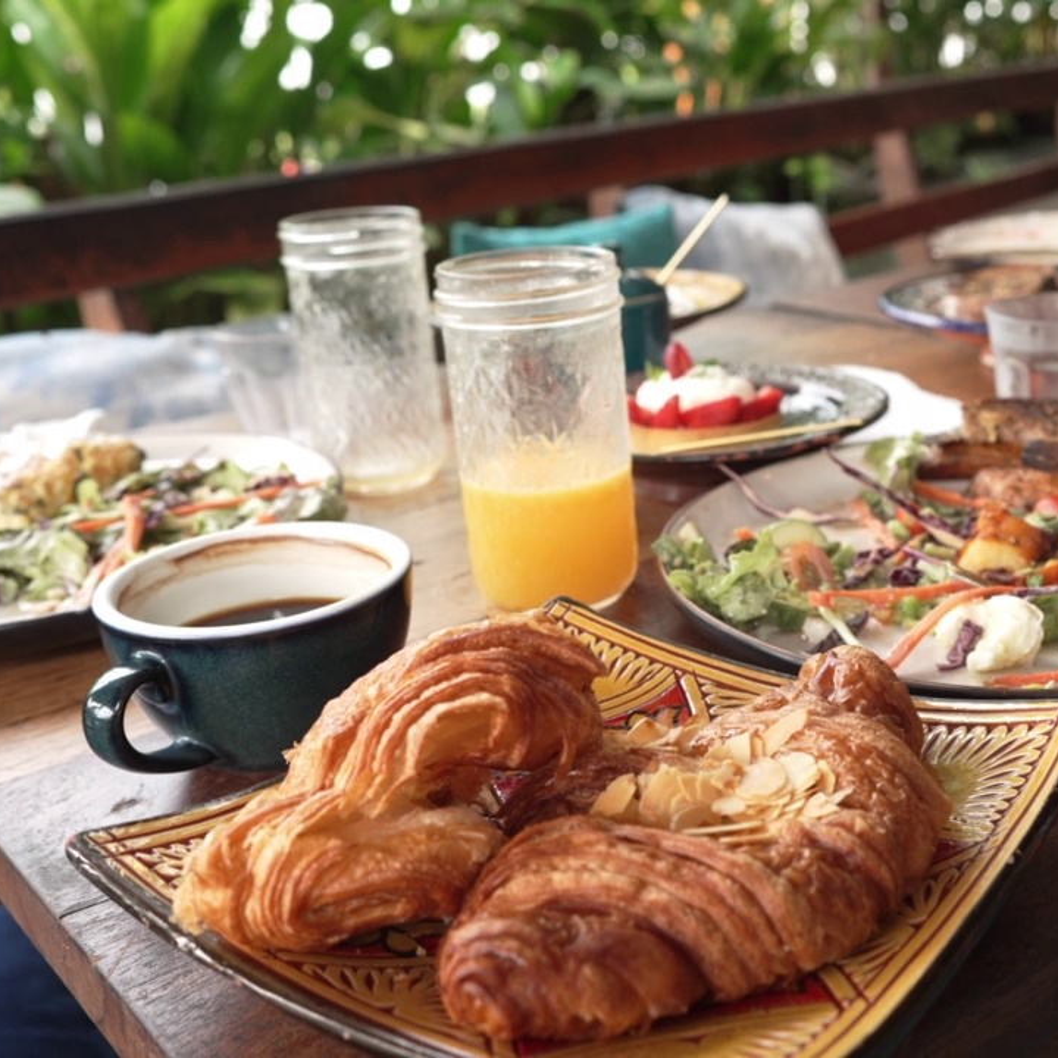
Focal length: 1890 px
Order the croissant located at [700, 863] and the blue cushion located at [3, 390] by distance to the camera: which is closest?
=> It's the croissant.
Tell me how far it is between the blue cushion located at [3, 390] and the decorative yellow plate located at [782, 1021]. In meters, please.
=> They're about 0.952 meters apart.
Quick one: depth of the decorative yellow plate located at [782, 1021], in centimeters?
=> I'd say 44.3 centimeters.
